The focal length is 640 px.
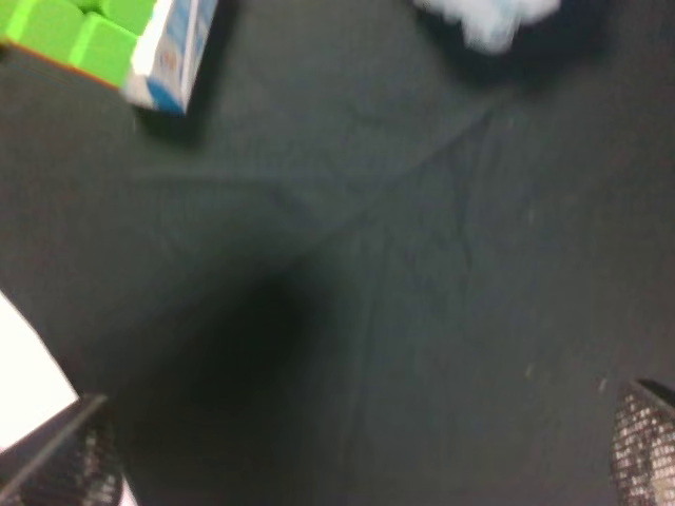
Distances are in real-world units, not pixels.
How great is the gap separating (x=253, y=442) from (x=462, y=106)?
0.806 ft

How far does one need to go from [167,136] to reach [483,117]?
20.5 centimetres

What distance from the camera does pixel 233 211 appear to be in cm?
41.1

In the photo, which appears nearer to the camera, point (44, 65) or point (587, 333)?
point (587, 333)

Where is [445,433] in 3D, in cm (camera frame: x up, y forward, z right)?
(-10.6, 37.9, 6.2)

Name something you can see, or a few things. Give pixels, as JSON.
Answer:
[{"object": "cube", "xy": [75, 32]}]

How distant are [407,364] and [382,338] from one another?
21 millimetres

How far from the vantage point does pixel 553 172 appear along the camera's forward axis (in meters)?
0.40

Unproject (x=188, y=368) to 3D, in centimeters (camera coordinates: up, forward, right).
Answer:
(-7.0, 39.6, -9.3)

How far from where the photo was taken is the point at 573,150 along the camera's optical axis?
15.84 inches

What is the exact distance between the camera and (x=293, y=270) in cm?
40.2

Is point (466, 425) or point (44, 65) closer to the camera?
point (466, 425)

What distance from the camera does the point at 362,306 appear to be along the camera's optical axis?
0.40 meters

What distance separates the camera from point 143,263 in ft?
1.34

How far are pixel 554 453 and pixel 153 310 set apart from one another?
0.26 meters

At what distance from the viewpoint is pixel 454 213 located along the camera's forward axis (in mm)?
401

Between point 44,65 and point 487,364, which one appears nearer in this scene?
point 487,364

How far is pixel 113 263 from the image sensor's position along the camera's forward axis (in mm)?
411
